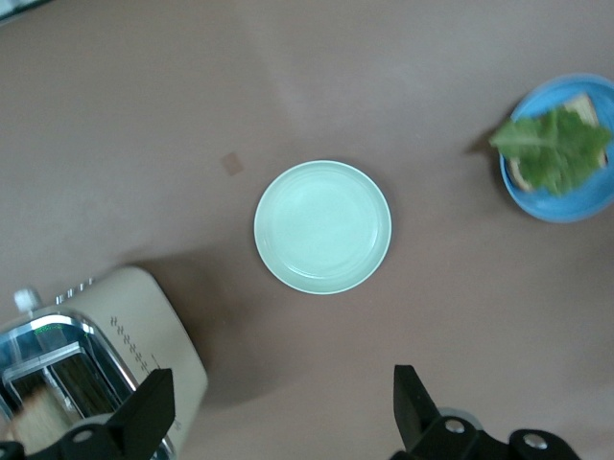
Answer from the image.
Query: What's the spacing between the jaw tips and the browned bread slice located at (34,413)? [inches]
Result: 15.9 inches.
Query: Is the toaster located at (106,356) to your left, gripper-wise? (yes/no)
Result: Yes.
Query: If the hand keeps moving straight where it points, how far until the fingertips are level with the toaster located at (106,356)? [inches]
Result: 9.4 inches.
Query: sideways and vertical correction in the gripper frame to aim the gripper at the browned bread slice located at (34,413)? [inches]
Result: 11.6 inches to the left; 6.2 inches down.
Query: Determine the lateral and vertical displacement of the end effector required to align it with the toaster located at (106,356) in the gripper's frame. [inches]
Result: 8.6 inches to the left; 3.8 inches down.
